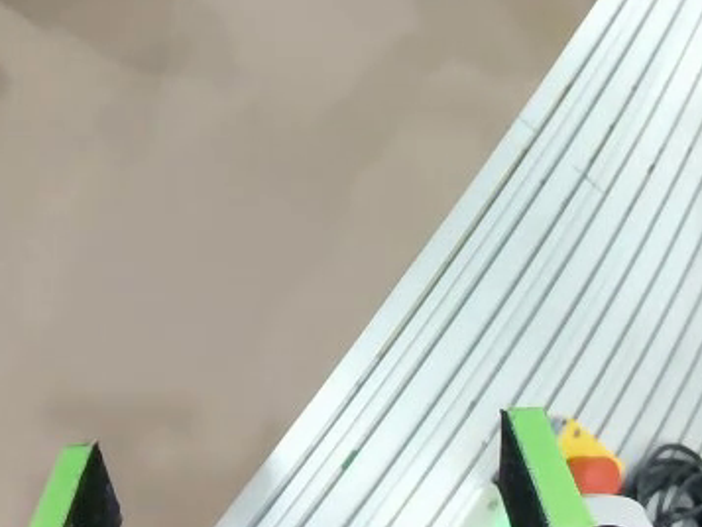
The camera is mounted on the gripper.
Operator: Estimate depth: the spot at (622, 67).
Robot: 70.4 centimeters
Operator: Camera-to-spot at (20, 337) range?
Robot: 38.8 centimeters
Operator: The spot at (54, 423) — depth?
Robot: 38.6 centimeters
